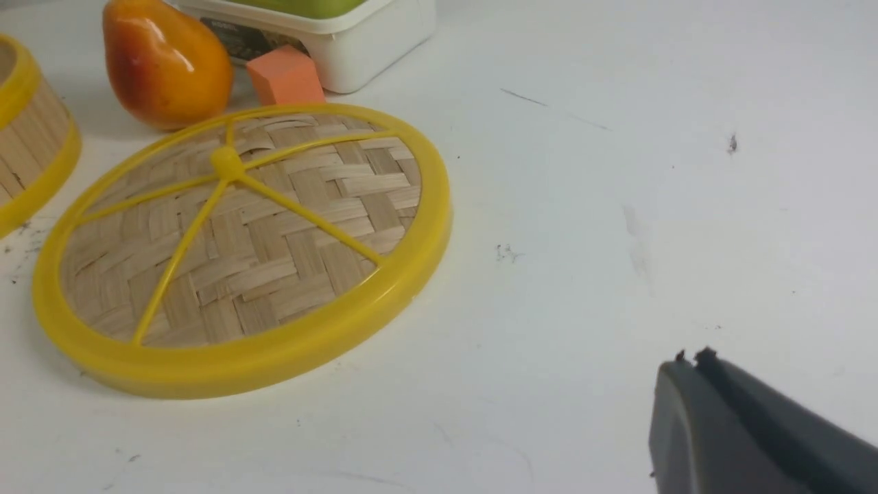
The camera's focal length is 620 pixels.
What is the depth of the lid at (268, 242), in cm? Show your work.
True size ≈ 21.4 cm
Opposite edges: (37, 320), (449, 182)
Apparent size = √((449 − 37)² + (320 − 182)²) = 434 px
Distance from the camera = focal length × true size / apparent size = 620 × 21.4 / 434 = 30.6 cm
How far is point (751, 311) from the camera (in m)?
0.28
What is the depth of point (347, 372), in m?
0.28
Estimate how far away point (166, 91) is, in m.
0.41
